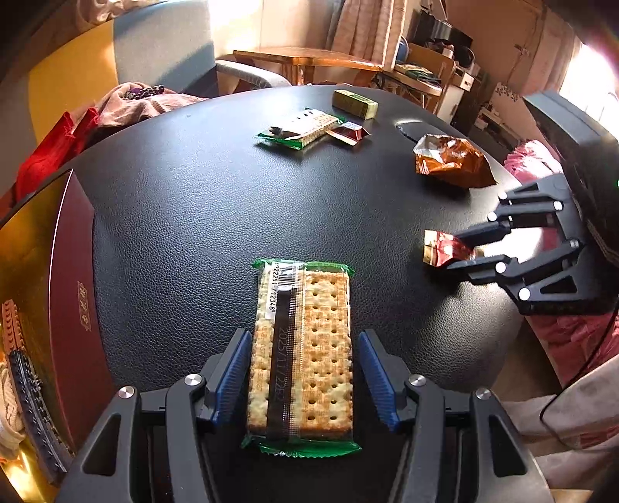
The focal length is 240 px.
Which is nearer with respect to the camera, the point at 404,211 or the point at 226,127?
the point at 404,211

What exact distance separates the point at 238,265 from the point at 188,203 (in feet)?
0.27

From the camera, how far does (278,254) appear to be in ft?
0.53

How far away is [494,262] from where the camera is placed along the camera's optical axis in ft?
0.41

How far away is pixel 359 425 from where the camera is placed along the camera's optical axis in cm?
10.9

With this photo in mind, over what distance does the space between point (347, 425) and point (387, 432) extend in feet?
0.13

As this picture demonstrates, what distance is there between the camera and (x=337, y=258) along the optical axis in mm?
167

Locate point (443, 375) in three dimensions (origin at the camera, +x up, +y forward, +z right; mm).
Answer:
(-69, 127, 92)

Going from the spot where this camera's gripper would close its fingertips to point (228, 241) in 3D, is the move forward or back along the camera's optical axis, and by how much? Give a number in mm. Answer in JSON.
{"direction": "forward", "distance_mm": 33}

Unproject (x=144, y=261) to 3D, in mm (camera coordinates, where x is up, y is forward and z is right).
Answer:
(6, 147, -118)

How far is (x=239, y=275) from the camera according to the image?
151 mm

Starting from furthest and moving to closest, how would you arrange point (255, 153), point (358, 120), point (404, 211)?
point (358, 120) > point (255, 153) > point (404, 211)

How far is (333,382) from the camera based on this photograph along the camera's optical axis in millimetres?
101

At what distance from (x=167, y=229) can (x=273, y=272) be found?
0.10 meters

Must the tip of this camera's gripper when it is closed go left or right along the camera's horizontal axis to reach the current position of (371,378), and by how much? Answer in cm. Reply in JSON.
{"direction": "right", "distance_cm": 2.9}

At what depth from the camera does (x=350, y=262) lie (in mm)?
166

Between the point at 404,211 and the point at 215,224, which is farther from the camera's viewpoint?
the point at 404,211

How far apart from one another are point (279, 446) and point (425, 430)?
6.8cm

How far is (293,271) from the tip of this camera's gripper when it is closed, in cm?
3.5

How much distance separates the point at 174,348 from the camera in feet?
0.39

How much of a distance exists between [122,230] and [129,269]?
4.8cm

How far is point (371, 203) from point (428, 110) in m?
1.97

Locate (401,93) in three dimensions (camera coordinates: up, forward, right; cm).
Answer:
(134.6, 132.3, 73.9)

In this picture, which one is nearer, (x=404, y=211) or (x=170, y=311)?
(x=170, y=311)

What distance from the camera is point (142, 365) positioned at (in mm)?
110

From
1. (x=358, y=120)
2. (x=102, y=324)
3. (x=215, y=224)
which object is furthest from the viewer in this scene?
(x=358, y=120)

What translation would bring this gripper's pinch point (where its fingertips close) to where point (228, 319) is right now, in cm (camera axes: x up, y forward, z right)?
(0.6, 0.4, -4.5)
